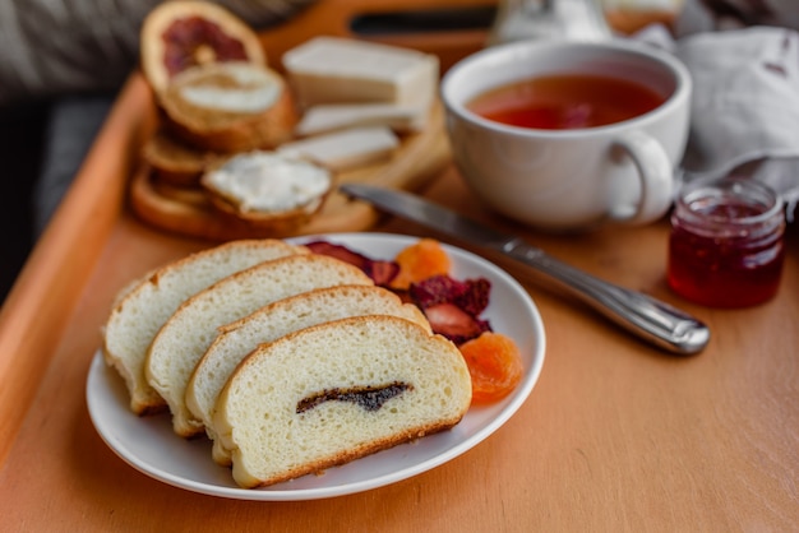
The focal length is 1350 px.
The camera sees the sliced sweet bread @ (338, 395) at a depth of 54 cm.
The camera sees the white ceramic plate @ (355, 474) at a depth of 54 cm.
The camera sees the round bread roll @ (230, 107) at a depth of 80 cm.
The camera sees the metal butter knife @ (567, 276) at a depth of 64 cm.
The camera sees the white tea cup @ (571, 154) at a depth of 65 cm.
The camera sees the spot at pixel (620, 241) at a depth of 69 cm.
